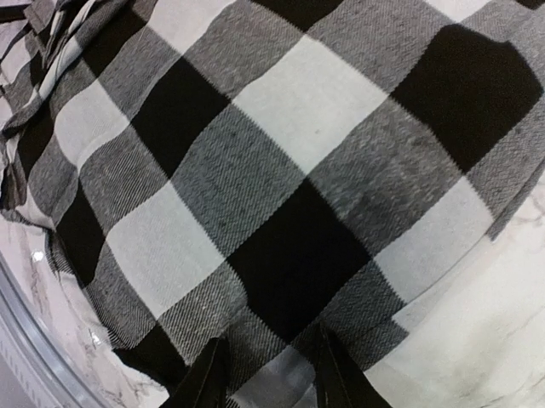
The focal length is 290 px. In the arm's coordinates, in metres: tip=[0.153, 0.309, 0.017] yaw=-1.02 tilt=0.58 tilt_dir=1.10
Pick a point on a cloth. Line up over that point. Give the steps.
Cloth: at (249, 172)
Going straight down, the gripper lands at: (273, 343)
Gap right in the image ≈ -0.008 m
Gap up in the image ≈ 0.063 m
Image right, in the arm's axes = (cos(yaw), sin(yaw)) = (cos(-1.02), sin(-1.02)) = (0.523, -0.852)
Image up, in the arm's axes = (-sin(yaw), cos(yaw)) = (0.852, 0.523)
Move = gap right * image right + gap up * image up = -0.008 * (0.523, -0.852) + 0.063 * (0.852, 0.523) = (0.049, 0.040) m
New position = tip + move = (0.153, 0.309) + (0.049, 0.040) = (0.202, 0.349) m
Distance to move = sqrt(0.049^2 + 0.040^2) = 0.063 m
Lined up before moving (within 0.02 m)? 0.063 >= 0.02, so no
